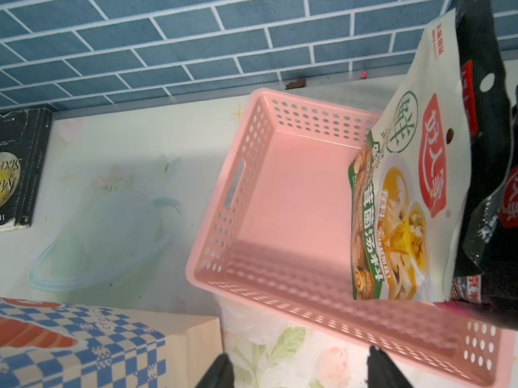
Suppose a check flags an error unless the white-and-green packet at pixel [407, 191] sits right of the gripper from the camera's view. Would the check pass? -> Yes
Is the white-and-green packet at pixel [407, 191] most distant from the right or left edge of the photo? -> Left
